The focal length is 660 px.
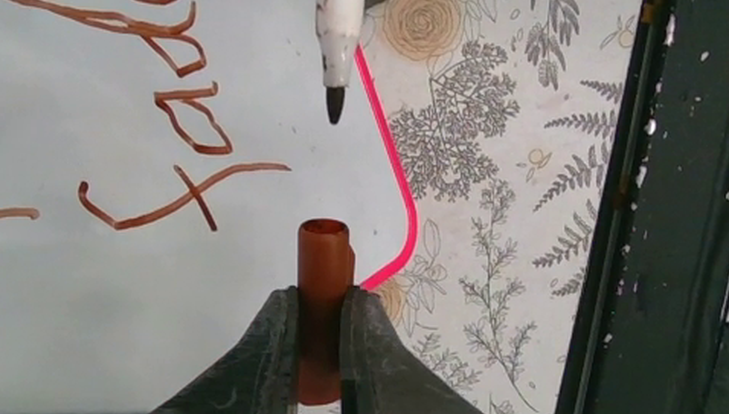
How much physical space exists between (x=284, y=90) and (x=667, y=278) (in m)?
0.229

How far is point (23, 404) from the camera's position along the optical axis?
0.180m

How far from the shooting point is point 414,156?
1.112 feet

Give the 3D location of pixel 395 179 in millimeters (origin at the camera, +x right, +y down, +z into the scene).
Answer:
(14, -13, 313)

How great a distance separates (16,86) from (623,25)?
0.918 ft

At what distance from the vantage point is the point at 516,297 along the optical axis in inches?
13.87

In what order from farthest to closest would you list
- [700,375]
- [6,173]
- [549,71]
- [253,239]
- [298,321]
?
[700,375] > [549,71] > [253,239] > [6,173] > [298,321]

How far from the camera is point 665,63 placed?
33.8cm

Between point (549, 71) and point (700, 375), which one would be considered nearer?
point (549, 71)

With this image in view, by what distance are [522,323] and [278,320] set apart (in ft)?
0.860

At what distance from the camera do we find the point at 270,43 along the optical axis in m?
0.267

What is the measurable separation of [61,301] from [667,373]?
1.029 ft

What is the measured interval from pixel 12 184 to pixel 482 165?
22.5 centimetres

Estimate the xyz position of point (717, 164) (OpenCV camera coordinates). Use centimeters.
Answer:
(18.3, -2.2, 34.7)

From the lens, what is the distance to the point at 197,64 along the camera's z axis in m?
0.239

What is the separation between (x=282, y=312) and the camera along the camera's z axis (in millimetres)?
120

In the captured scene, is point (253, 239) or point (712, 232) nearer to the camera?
point (253, 239)

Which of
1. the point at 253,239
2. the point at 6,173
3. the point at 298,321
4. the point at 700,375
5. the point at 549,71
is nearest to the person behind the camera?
the point at 298,321

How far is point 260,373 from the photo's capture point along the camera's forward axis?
9.1 cm

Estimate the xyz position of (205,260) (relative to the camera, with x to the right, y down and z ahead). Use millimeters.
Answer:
(-57, 19, 230)

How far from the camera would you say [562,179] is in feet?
1.131

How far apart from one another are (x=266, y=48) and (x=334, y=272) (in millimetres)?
155

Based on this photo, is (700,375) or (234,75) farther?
(700,375)
